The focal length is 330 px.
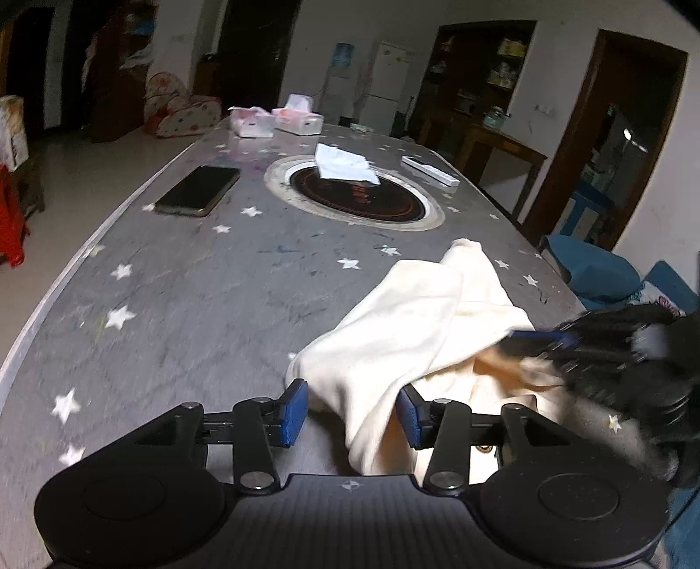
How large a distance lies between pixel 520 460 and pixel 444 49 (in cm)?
524.0

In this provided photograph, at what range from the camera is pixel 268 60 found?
3518 millimetres

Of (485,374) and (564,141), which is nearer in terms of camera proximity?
(485,374)

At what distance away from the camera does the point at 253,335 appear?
9.63 inches

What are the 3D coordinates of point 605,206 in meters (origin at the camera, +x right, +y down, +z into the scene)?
(2.691, -1.081, 2.562)

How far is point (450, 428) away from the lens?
8.5 cm

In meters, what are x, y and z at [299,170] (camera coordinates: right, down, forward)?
(-0.098, -0.255, 0.560)

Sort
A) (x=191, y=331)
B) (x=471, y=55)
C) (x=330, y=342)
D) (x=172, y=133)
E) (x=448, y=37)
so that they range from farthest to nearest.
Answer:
(x=448, y=37) > (x=471, y=55) > (x=172, y=133) > (x=191, y=331) > (x=330, y=342)

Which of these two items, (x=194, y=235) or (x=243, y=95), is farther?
(x=243, y=95)

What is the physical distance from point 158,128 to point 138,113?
0.787 metres

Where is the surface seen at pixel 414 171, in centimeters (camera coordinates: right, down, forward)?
(14.8, -32.5, 72.1)

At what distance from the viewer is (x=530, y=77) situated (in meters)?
2.069

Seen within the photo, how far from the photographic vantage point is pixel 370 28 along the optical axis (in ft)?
11.050

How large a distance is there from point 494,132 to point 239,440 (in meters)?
2.462

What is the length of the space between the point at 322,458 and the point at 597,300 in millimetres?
1537

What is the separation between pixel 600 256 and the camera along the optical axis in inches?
45.31

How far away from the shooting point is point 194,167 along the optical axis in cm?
48.0

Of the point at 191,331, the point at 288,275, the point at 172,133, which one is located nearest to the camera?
the point at 191,331

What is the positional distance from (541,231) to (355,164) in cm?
240.9

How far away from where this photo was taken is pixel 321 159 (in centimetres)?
60.6

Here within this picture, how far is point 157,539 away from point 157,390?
0.590 feet

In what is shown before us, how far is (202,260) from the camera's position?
298 millimetres

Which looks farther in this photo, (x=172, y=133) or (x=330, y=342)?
(x=172, y=133)
